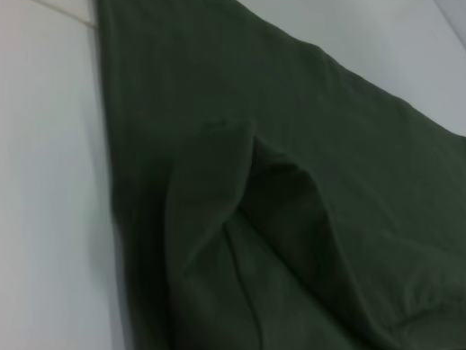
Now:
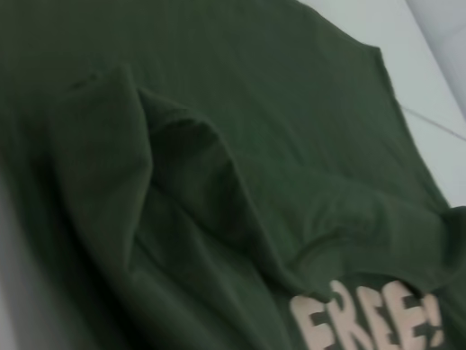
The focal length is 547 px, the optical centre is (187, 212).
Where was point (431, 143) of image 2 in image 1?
out of view
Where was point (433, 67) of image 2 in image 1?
out of view
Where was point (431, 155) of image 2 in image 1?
out of view
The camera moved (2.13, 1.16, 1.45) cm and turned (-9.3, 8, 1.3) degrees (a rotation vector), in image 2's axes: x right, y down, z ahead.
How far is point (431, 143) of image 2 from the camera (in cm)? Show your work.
In image 1: out of view, so can't triangulate
Estimated depth ~ 67.1 cm
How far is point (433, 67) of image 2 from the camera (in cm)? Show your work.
In image 1: out of view, so can't triangulate
Estimated depth ~ 85.0 cm
